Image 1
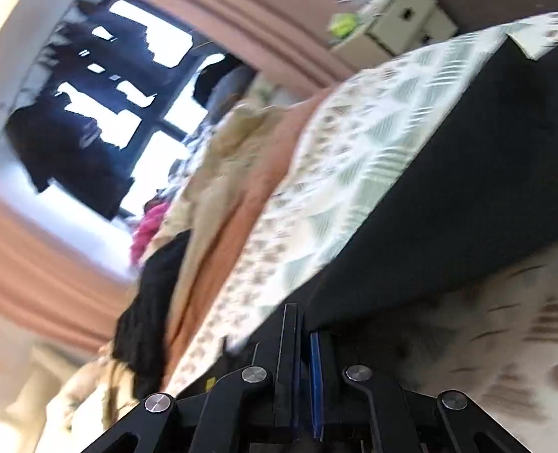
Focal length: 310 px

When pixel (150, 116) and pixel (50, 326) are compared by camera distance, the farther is pixel (150, 116).
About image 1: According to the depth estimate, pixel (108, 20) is 4.6 feet from the camera.
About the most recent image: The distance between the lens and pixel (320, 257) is 1.3 feet.
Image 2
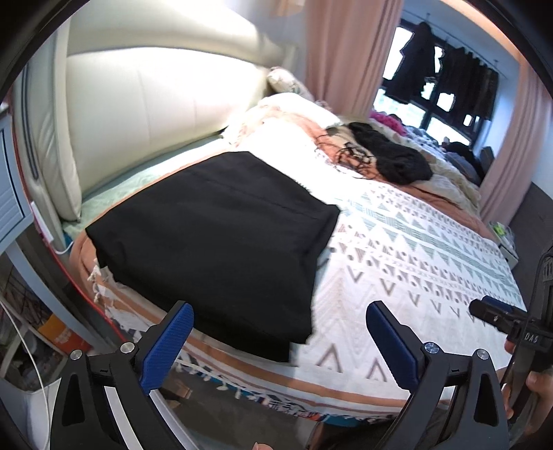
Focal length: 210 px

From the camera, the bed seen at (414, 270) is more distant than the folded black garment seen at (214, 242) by 0.8 feet.
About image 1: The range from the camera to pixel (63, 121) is 5.2 feet.
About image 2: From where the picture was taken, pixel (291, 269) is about 0.7 feet away.
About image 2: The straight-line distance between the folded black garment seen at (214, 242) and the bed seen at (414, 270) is 1.6 feet.
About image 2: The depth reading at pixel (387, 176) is 3.0 feet.
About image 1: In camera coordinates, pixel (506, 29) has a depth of 0.8 feet.
